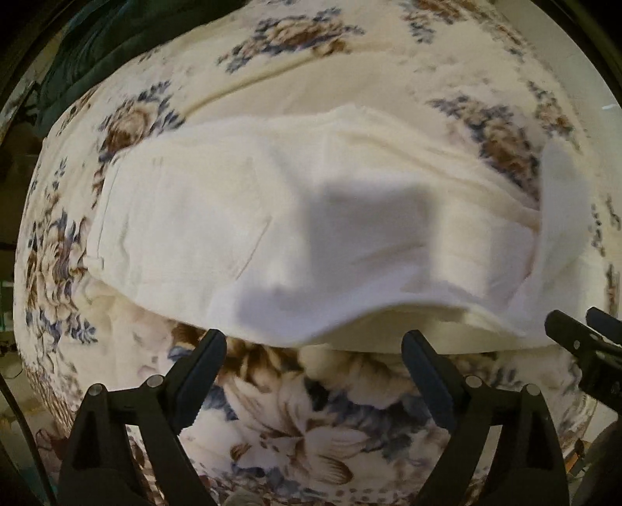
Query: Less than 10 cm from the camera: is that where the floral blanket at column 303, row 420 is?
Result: no
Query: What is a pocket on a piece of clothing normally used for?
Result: It is used for carrying small items.
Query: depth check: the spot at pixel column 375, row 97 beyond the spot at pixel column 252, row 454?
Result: yes
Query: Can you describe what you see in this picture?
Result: A white garment with a stitched pocket lies on a cream floral fabric, with black gripper fingers at the bottom of the view.
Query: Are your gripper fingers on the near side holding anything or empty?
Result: Empty
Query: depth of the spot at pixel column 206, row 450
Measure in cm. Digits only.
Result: 19.1
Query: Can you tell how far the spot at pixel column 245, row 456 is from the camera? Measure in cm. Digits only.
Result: 18.9
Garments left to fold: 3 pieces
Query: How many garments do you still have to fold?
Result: 3 pieces
